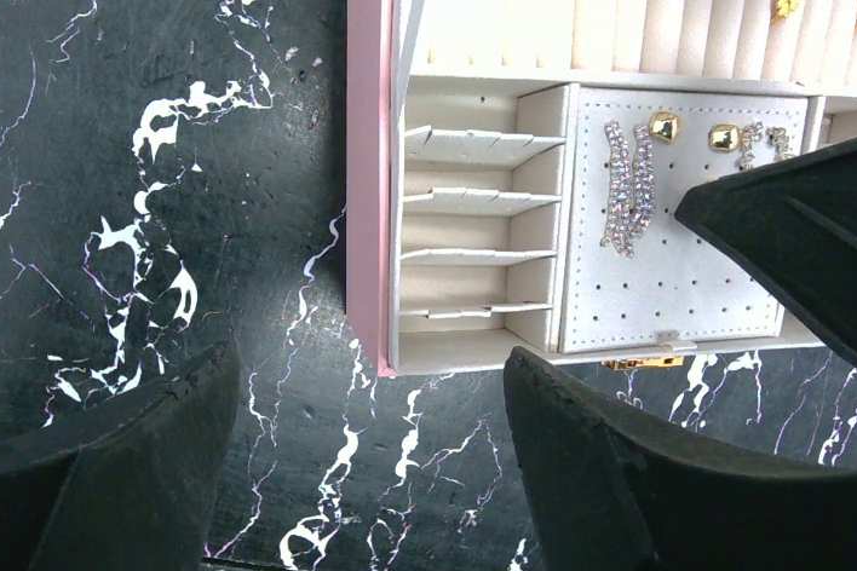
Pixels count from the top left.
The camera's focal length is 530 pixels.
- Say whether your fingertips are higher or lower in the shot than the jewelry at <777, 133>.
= lower
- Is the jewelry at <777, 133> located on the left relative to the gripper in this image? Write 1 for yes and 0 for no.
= 0
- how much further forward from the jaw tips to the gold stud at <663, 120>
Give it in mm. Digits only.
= 87
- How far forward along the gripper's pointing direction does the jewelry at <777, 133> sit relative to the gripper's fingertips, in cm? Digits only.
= 9.4
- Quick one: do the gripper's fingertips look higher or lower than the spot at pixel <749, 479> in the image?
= higher
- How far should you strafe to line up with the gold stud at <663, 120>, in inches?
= 4.2 to the right
